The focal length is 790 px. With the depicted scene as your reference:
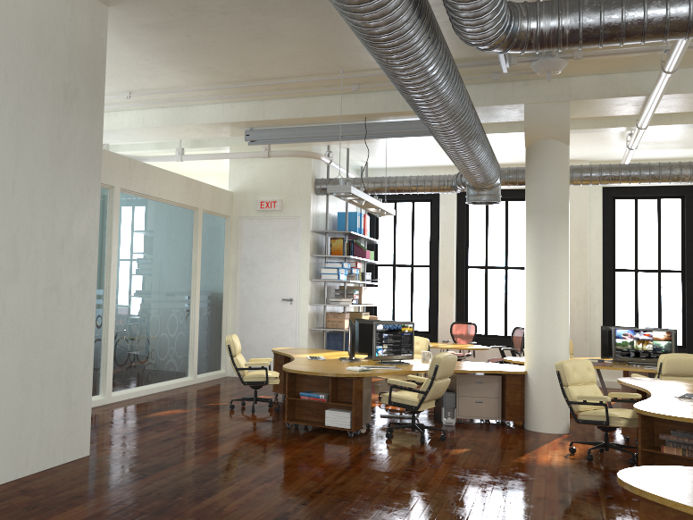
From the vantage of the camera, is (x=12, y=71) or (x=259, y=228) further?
(x=259, y=228)

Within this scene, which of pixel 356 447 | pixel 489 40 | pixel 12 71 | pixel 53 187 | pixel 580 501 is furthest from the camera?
pixel 356 447

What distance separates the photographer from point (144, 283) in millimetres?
11765

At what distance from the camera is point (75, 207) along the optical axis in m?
7.05

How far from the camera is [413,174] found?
18.1 metres

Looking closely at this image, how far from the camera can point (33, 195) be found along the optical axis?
640 centimetres

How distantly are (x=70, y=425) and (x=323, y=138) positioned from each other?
20.6 feet

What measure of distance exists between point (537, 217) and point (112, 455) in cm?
630

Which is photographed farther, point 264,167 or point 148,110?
point 264,167

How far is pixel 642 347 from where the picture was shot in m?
13.2

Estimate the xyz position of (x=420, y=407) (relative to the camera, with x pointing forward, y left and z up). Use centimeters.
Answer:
(942, -79, -166)

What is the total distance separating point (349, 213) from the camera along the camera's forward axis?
1613 centimetres

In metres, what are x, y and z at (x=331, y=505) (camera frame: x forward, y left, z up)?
(6.40, 0.13, -1.91)

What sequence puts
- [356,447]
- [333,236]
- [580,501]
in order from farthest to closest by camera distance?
[333,236], [356,447], [580,501]

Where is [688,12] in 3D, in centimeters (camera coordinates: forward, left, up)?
(554, -209, 156)

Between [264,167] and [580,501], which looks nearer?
[580,501]

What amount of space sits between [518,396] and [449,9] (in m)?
6.98

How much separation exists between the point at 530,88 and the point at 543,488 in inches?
207

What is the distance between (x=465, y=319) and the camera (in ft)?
59.1

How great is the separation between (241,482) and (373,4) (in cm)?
415

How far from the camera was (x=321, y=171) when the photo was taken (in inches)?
606

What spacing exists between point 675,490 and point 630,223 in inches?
832

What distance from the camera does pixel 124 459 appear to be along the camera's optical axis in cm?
733
